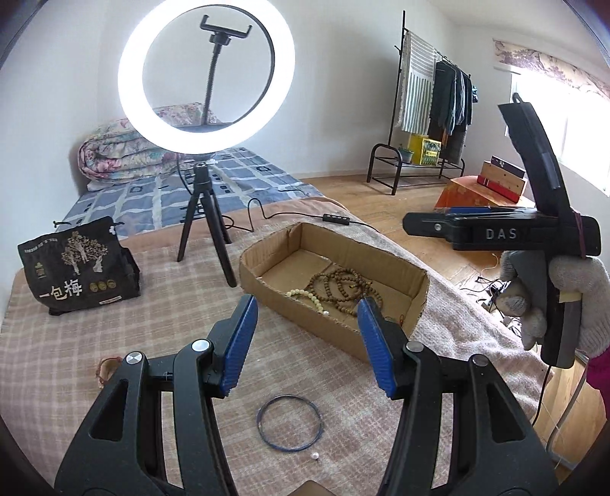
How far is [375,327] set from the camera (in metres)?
0.090

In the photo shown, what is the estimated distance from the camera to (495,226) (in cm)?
10.2

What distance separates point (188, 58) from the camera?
1012mm

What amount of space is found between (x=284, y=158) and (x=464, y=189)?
138.3 cm

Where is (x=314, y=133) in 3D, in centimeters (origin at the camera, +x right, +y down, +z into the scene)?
(7.1, -88.2, 180.4)

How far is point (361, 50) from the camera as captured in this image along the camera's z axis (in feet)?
5.015

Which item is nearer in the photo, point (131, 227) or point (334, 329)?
point (334, 329)

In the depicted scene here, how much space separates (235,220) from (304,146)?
4.800 ft

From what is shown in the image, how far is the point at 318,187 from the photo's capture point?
180.4cm

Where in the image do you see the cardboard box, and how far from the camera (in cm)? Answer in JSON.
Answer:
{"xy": [409, 293], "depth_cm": 36.8}

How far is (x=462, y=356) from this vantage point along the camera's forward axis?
10.26 inches

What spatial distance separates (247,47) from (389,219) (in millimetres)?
1512

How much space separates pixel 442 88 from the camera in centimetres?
159.0

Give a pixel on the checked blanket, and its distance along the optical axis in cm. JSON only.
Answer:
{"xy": [159, 305], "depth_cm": 31.1}

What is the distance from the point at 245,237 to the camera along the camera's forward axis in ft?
1.652

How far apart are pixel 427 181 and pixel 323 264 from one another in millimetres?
2518

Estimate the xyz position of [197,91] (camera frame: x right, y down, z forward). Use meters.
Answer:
(-0.697, -0.962, 1.176)

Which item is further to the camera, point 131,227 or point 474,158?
point 474,158
